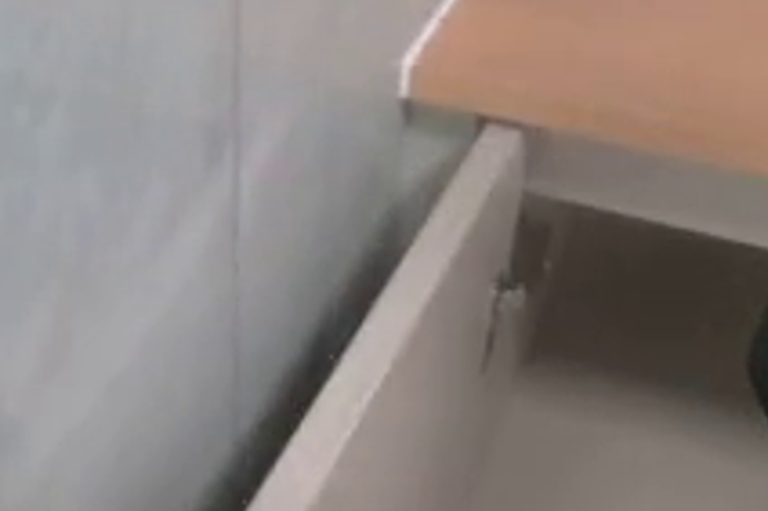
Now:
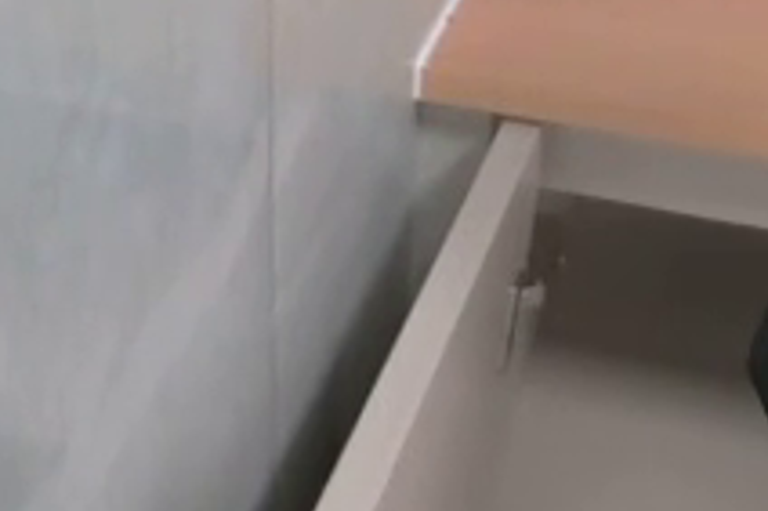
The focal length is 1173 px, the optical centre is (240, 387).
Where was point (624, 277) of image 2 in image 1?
[618, 291]
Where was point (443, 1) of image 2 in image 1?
[436, 7]
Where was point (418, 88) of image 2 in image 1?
[405, 87]
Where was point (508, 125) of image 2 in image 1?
[493, 127]
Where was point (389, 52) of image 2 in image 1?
[375, 50]
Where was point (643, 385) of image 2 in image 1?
[630, 399]
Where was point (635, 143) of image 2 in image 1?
[620, 154]
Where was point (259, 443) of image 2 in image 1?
[228, 431]
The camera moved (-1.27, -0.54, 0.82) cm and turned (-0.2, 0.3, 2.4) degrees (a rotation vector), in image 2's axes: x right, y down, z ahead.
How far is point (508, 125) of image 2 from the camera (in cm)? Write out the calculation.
Same point in image 1: (493, 127)
Lens distortion: small
Corrected for the turn = (493, 127) rotated by (0.2, -0.3, -2.4) degrees = (476, 113)
Parallax in x = 476 - 508 = -32 px
Pixels from centre = 476 - 240 = 236 px
Depth = (focal length × move right - pixels from centre × move ahead) / parallax = (1173 × (-1.27) - 236 × 0.82) / (-32) = (-1489.71 - 193.52) / (-32) = -1683.23 / (-32) = 52.6 cm
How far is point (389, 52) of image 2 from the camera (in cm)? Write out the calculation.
Same point in image 1: (375, 50)
Lens distortion: small
Corrected for the turn = (375, 50) rotated by (0.2, -0.3, -2.4) degrees = (355, 41)
Parallax in x = 355 - 389 = -34 px
Pixels from centre = 355 - 240 = 115 px
Depth = (focal length × move right - pixels from centre × move ahead) / parallax = (1173 × (-1.27) - 115 × 0.82) / (-34) = (-1489.71 - 94.3) / (-34) = -1584.01 / (-34) = 46.6 cm
